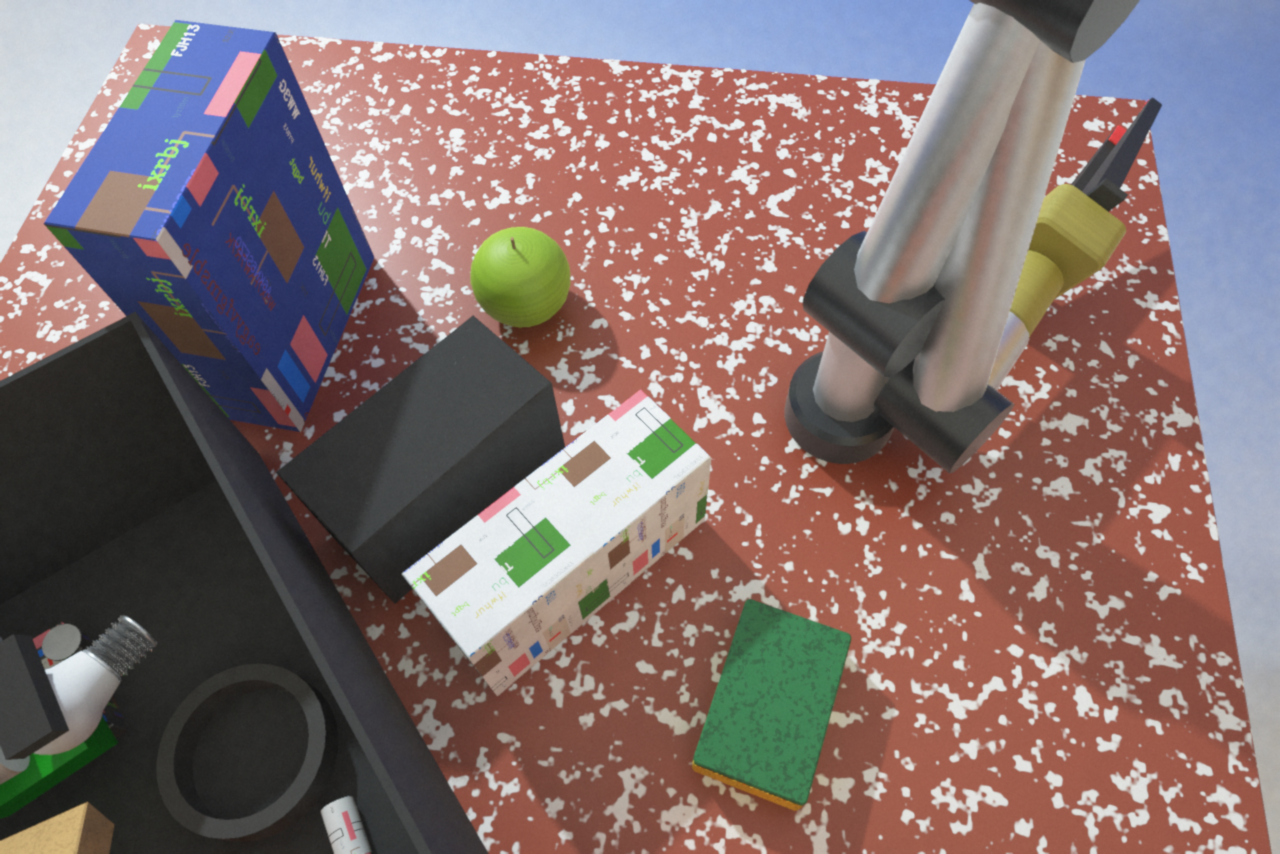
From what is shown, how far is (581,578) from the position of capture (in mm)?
514

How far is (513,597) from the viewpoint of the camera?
490 mm

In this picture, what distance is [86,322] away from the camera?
69.7cm

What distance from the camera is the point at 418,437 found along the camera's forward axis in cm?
53.9

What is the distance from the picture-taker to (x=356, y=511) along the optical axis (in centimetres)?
51.7

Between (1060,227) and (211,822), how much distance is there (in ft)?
1.988

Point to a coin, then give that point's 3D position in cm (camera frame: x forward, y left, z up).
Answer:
(62, 642), at (54.7, 34.3, -12.8)

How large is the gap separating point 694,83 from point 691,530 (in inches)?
16.43

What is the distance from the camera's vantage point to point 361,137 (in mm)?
781

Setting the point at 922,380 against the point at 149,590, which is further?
the point at 149,590

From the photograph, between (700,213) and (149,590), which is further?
(700,213)

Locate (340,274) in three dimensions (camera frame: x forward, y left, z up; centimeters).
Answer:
(66.7, 21.7, 11.0)

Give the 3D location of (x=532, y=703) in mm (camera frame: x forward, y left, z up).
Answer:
(556, 65, -167)

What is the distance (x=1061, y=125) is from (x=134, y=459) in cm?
54.5

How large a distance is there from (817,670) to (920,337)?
0.651 ft

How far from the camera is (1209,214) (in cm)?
148.2

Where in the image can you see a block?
[26,700]

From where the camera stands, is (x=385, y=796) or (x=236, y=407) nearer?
(x=385, y=796)

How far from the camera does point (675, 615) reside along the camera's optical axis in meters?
0.580
